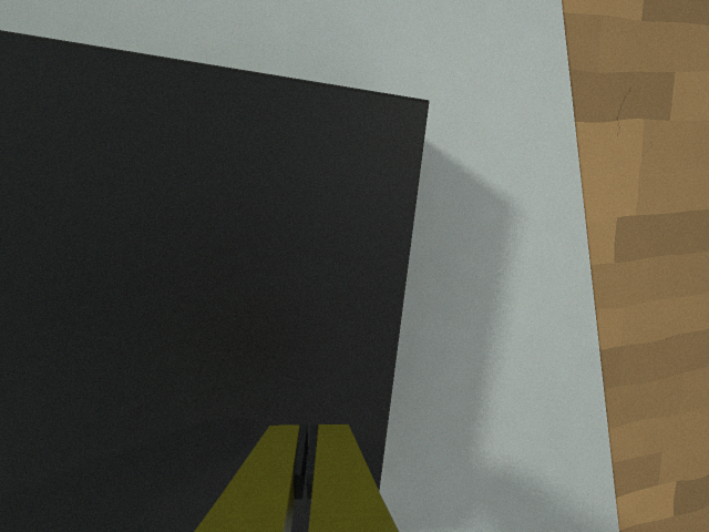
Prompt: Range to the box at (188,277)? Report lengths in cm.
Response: 12.8

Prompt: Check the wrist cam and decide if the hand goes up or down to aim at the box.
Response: up

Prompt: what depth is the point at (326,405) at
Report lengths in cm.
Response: 14.6

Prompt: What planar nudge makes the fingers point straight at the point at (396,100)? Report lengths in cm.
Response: 2.0 to the right and 6.9 up

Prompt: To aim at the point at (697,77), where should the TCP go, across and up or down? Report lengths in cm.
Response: 13.3 to the right and 7.3 up

